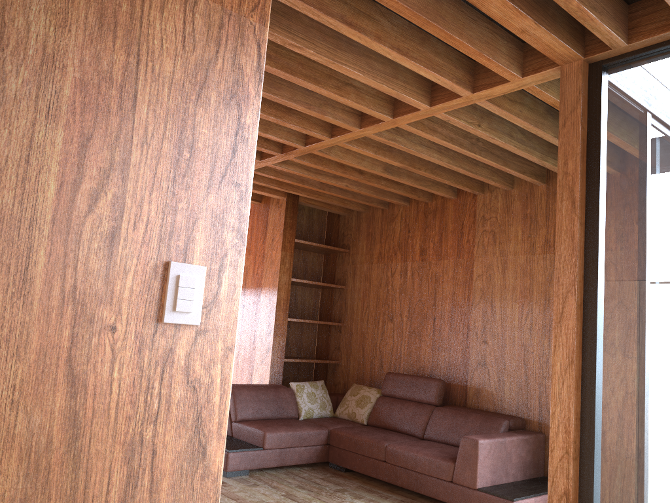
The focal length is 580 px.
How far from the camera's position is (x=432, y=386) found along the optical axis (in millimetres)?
4635

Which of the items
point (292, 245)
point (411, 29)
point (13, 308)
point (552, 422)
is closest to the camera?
point (13, 308)

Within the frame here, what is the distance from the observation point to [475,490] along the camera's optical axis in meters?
3.56

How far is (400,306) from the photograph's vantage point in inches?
211

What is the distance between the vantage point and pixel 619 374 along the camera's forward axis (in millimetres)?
2253

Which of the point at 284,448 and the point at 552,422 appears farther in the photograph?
the point at 284,448

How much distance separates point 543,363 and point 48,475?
375 cm

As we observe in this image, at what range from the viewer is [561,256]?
242 centimetres

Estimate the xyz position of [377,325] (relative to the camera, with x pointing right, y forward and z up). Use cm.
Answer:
(32, 553, -67)

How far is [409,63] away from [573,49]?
69 centimetres

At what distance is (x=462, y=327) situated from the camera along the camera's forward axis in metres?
4.78

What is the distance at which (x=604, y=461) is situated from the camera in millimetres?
2248

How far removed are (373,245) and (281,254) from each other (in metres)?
0.94

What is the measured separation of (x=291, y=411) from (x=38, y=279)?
4.10m

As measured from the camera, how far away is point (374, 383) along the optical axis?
5.45m

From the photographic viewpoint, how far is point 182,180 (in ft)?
4.00

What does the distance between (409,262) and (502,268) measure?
3.29 feet

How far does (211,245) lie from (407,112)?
87.9 inches

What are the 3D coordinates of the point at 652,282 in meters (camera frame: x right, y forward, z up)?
(1.17, 2.21, -0.11)

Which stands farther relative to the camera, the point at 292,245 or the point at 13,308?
the point at 292,245

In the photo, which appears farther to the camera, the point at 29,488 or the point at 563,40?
the point at 563,40

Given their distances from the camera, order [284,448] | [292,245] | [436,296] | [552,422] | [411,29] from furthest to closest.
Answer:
[292,245]
[436,296]
[284,448]
[411,29]
[552,422]

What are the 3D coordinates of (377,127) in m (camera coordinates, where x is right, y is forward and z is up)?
(0.20, 3.48, 0.76)
